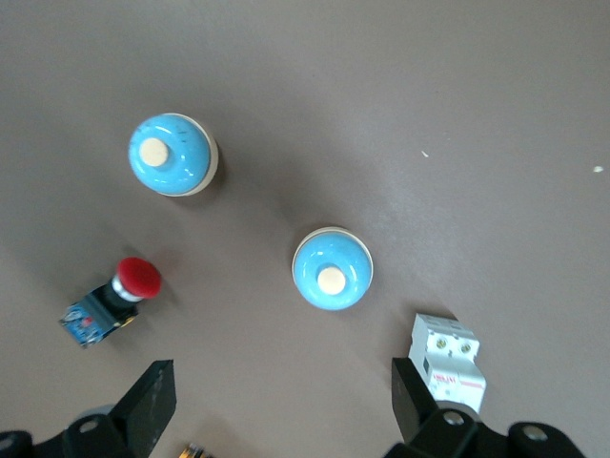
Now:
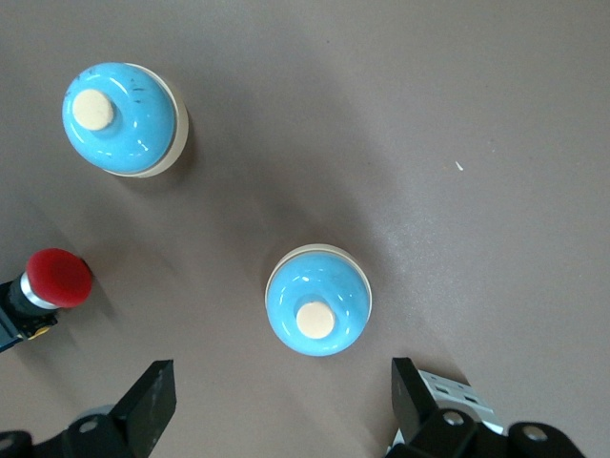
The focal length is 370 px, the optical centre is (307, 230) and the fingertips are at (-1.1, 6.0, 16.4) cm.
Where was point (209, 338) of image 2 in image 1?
[253, 310]
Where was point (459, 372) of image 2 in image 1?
[448, 311]
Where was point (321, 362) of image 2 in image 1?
[340, 314]
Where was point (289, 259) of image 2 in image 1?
[306, 240]
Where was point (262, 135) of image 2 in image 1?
[273, 151]
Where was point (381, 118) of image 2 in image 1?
[361, 126]
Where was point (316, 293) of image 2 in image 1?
[330, 262]
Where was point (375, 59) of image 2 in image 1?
[350, 83]
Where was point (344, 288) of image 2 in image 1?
[350, 256]
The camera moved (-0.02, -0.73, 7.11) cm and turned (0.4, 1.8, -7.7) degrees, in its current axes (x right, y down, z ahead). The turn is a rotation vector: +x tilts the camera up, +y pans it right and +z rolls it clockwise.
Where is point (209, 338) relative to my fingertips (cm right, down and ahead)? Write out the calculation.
In image 1: (253, 310)
Lens distortion: small
With the camera's turn undone = (253, 310) rotated by (-0.4, -1.8, 7.7) degrees = (231, 304)
Disparity in y = 304 − 338 = -34 px
Pixels from centre = 304 − 230 = 74 px
Depth = (focal length × move down − pixels from centre × move ahead) ÷ disparity = (370 × (-0.73) − 74 × 7.11) ÷ (-34) = (-270.1 − 526.14) ÷ (-34) = -796.24 ÷ (-34) = 23.4 cm
Right of the camera = (x − centre x) × depth ÷ focal length = (209 − 307) × 23.4 ÷ 370 = -6.2 cm
Down from the camera = (y − centre y) × depth ÷ focal length = (338 − 230) × 23.4 ÷ 370 = 6.8 cm
From the fingertips = (right, down, depth) − fingertips = (-6.2, 6.8, 23.4) − (-1.1, 6.0, 16.4) = (-5.1, 0.8, 7.0) cm
Would the fingertips close on that exact spot? no
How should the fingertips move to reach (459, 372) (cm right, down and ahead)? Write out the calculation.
In image 1: (448, 311)
Lens distortion: small
With the camera's turn undone = (448, 311) rotated by (-0.4, -1.8, 7.7) degrees = (423, 330)
Disparity in y = 330 − 372 = -42 px
Pixels from centre = 330 − 230 = 100 px
Depth = (focal length × move down − pixels from centre × move ahead) ÷ disparity = (370 × (-0.73) − 100 × 7.11) ÷ (-42) = (-270.1 − 711) ÷ (-42) = -981.1 ÷ (-42) = 23.4 cm
Right of the camera = (x − centre x) × depth ÷ focal length = (459 − 307) × 23.4 ÷ 370 = 9.6 cm
Down from the camera = (y − centre y) × depth ÷ focal length = (372 − 230) × 23.4 ÷ 370 = 9.0 cm
From the fingertips = (right, down, depth) − fingertips = (9.6, 9.0, 23.4) − (-1.1, 6.0, 16.4) = (10.7, 3.0, 7.0) cm
Would the fingertips close on that exact spot? no
